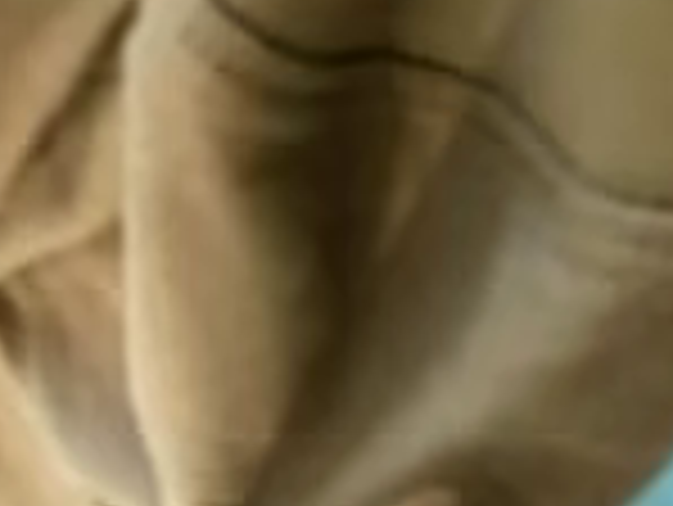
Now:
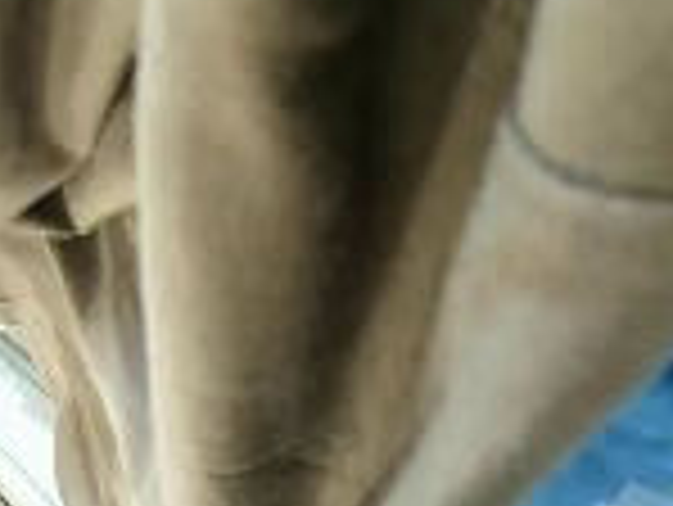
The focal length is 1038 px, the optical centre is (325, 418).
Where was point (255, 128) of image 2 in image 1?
[188, 245]
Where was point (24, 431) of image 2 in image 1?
out of view
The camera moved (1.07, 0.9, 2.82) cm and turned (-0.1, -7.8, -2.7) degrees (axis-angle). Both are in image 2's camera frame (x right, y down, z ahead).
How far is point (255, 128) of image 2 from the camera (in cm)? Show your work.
Same point in image 1: (188, 245)
Lens distortion: small
Corrected for the turn = (188, 245) rotated by (0.1, 7.8, 2.7) degrees = (338, 242)
Parallax in y = 242 - 128 = 114 px
Pixels from centre = 242 - 418 = -176 px
Depth = (focal length * move down - pixels from centre * move ahead) / parallax = (1038 * 0.9 - (-176) * 2.82) / 114 = (934.2 - (-496.32)) / 114 = 1430.52 / 114 = 12.5 cm
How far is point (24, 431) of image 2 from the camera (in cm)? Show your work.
Same point in image 1: out of view, so can't triangulate
Depth by eye ≈ 49.0 cm
